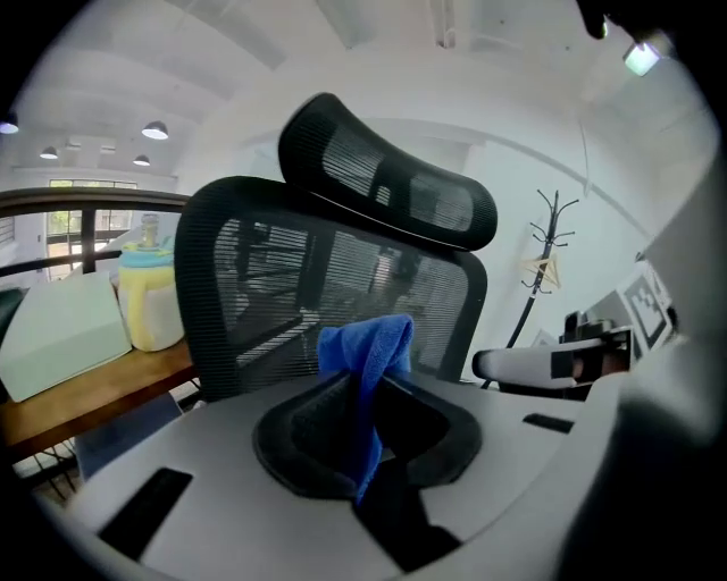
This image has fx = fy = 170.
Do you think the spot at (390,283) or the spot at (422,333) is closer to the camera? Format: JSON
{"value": "spot at (390,283)"}
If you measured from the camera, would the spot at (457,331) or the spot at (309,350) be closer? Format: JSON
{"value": "spot at (309,350)"}
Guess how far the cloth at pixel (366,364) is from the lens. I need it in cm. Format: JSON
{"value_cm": 9.2}
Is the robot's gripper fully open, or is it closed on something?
Closed on something
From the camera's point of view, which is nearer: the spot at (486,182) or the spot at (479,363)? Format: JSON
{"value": "spot at (479,363)"}
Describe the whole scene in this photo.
A wide-angle wrist camera view shows a bright indoor room with white walls and hanging ceiling lamps. A black mesh office chair with a headrest fills the middle, with a blue cloth in front of it at the gripper's black fingers. A wooden table with a pale box and a yellow-and-white container is on the left, and a dark coat stand is on the right.
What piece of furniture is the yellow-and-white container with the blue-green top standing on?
A wooden table
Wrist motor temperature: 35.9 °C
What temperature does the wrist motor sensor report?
35.9 °C
